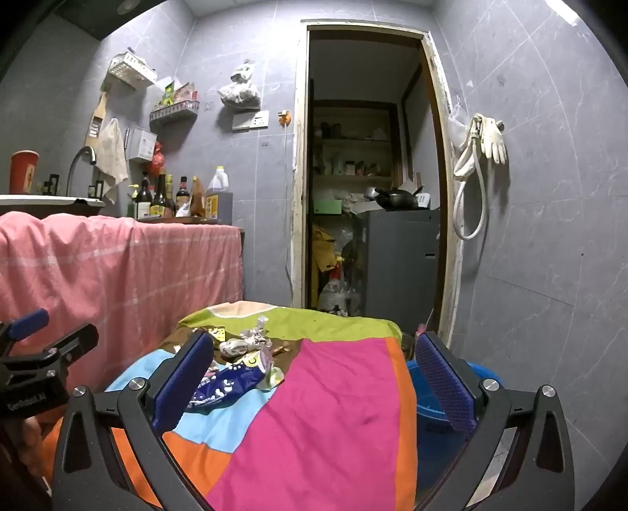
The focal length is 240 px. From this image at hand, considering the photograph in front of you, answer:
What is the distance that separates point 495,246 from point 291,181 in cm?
90.5

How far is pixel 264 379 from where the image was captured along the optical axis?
0.295 metres

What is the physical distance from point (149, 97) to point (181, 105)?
232 millimetres

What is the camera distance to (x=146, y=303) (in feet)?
1.298

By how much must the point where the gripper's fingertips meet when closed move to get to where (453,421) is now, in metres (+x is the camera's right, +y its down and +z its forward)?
(0.052, 0.023, -0.066)

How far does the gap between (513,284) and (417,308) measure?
2.406 ft

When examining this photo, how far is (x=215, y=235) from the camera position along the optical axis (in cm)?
71.7

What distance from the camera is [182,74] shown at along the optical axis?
0.923 metres

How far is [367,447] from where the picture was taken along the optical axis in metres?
0.207

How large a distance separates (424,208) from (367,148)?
1111mm

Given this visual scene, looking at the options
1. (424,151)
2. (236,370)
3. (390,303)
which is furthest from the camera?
(424,151)

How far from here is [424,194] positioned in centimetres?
155.3

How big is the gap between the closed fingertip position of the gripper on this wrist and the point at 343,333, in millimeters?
390

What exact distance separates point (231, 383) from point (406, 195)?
155.1 cm

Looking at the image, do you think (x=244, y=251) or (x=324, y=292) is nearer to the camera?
(x=244, y=251)

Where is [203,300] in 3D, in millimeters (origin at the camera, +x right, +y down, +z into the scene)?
(-309, 112, 639)

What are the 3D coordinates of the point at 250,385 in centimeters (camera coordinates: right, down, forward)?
(-7.9, 16.1, 27.9)

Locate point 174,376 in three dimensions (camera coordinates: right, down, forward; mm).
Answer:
(-50, 42, 71)

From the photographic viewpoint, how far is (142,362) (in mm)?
306

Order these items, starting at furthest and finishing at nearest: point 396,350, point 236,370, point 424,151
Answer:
point 424,151 > point 396,350 > point 236,370

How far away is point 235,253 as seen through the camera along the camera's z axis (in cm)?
87.7

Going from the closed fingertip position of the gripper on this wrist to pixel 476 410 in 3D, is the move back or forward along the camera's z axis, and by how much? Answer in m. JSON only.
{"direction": "back", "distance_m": 0.076}

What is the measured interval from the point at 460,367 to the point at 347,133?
8.067ft

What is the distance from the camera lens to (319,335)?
495mm

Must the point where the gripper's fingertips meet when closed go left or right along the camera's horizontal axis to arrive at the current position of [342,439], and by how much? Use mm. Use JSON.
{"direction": "right", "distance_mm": 34}

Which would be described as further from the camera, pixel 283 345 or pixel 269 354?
pixel 283 345
